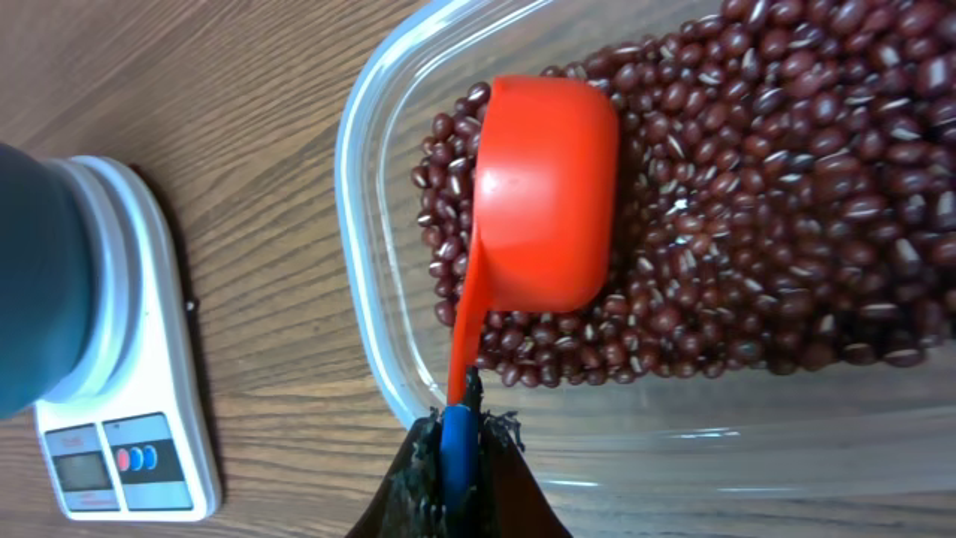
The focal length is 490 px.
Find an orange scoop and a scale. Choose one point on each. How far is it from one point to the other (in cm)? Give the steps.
Orange scoop: pixel (539, 253), depth ≈ 11.2 cm
Scale: pixel (121, 425), depth ≈ 27.6 cm
Offset across the image ≈ 23.7 cm
Depth offset = 27.6 − 11.2 = 16.4 cm
Total distance = √(offset across the image² + depth offset²) = √(23.7² + 16.4²) = 28.8 cm
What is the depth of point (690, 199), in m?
0.13
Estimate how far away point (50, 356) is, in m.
0.23
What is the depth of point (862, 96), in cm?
10.6
